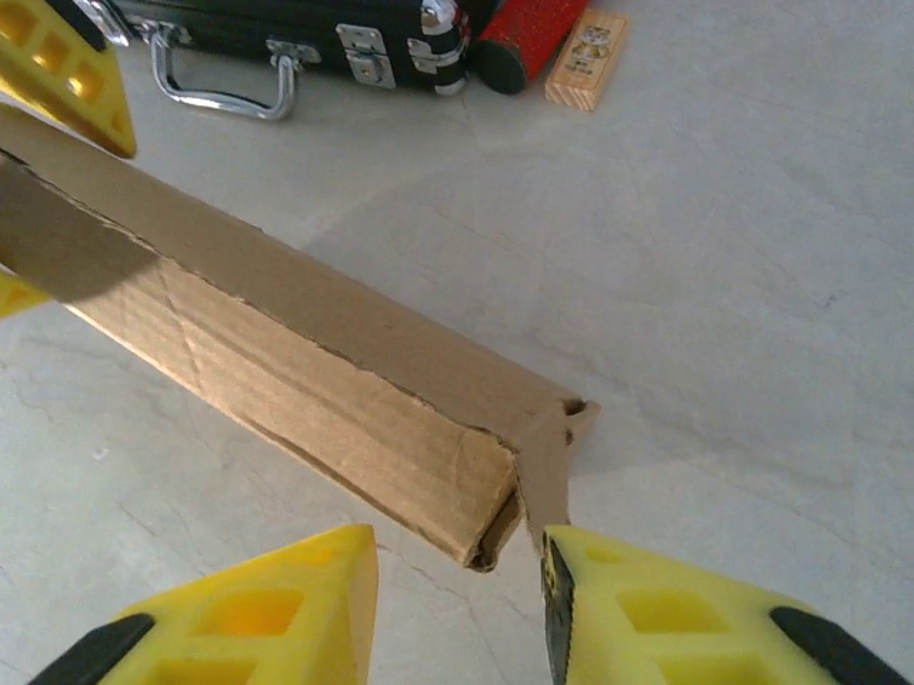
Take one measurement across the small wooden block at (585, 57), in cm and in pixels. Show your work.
Actual size ≈ 3.1 cm
Edge pixels: (563, 47), (612, 70)
Size in pixels = √((612 − 563)² + (70 − 47)²) = 54 px
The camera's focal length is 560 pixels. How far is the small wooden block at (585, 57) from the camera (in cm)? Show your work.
Depth = focal length × actual size / size in pixels = 560 × 3.1 / 54 = 32.1 cm
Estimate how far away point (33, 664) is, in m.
0.261
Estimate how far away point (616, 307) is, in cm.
28.0
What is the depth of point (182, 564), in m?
0.267
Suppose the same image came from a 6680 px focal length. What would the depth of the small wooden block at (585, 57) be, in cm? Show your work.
Depth = focal length × actual size / size in pixels = 6680 × 3.1 / 54 = 383.5 cm
